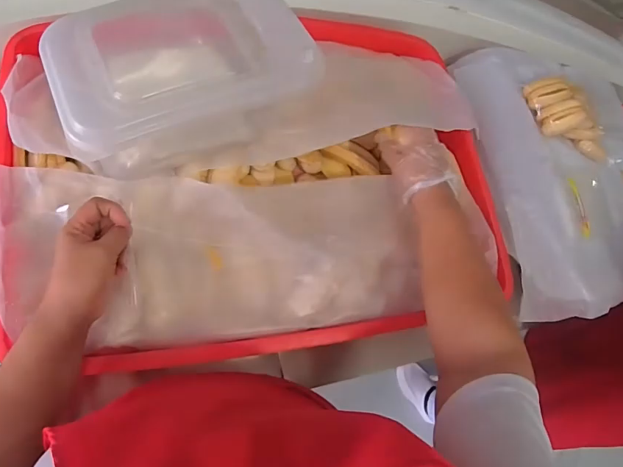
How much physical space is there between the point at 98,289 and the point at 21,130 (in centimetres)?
18.6

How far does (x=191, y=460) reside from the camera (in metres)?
0.22

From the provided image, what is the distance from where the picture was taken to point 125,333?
391 mm

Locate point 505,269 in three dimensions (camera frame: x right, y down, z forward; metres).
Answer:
(0.260, 0.041, 0.562)

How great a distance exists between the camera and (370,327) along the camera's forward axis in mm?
469

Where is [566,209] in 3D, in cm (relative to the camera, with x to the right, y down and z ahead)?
(41.5, -5.0, 64.7)

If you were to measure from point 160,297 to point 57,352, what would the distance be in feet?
0.45

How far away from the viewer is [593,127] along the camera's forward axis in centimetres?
71.3

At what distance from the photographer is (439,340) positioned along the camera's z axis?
0.41 metres

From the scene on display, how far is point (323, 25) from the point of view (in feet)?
2.03

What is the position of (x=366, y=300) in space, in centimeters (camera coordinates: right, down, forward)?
(5.9, 7.0, 47.1)

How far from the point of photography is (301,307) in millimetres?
457

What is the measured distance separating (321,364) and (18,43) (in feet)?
2.02

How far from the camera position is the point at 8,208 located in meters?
0.37

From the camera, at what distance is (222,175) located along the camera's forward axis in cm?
49.9
